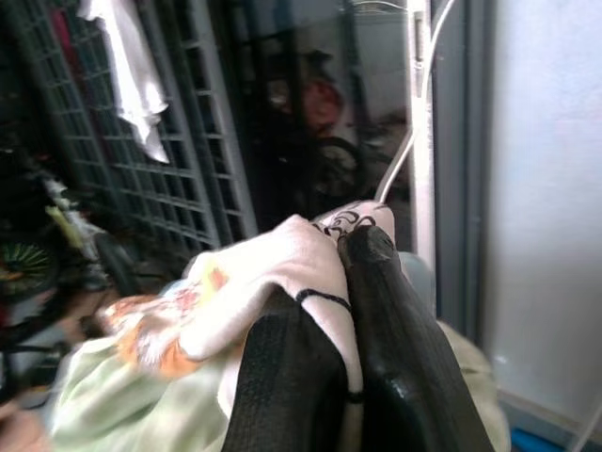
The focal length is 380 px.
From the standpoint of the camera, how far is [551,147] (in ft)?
2.108

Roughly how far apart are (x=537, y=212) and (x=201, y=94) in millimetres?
958

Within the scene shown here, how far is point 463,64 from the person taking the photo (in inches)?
25.47

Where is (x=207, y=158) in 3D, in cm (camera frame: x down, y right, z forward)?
(-21.6, -32.2, 128.2)

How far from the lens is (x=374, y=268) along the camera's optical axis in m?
0.071

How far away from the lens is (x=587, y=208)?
645 mm

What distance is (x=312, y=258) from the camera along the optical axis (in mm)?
74

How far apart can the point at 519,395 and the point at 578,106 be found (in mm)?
647

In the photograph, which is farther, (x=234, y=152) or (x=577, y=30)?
(x=234, y=152)

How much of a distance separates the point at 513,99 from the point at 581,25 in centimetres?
13.0

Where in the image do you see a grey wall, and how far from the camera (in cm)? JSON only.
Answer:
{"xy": [541, 188], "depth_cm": 68.0}

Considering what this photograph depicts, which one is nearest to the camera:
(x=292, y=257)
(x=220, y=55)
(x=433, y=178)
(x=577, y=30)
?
(x=292, y=257)

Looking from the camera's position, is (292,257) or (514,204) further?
(514,204)

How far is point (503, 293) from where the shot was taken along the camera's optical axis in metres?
0.807

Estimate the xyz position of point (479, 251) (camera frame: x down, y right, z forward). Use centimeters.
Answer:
(6.1, 36.7, 78.6)

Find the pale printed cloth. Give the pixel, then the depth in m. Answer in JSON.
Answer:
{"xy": [274, 273], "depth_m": 0.072}

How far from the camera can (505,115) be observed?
66.8 centimetres

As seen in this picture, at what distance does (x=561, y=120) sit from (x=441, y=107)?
0.623 ft

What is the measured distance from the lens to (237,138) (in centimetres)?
117.4
